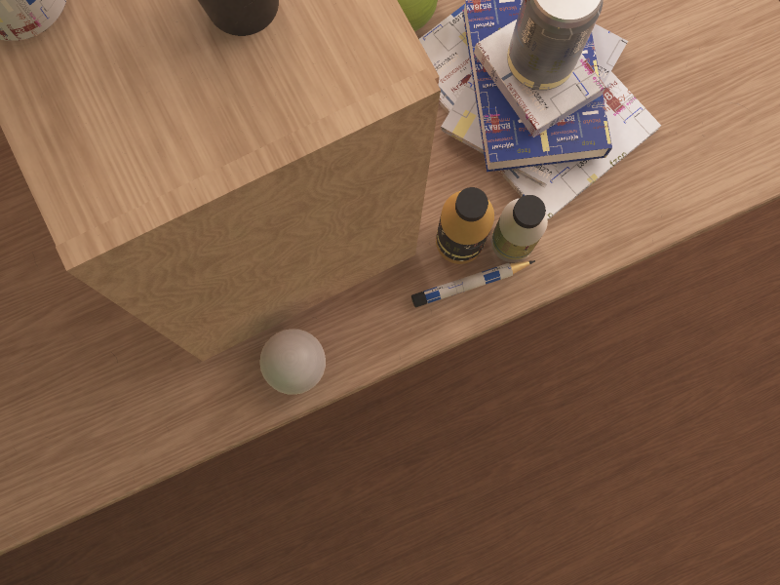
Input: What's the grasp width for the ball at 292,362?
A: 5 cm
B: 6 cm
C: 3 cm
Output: B
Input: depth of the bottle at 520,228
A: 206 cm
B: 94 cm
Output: B
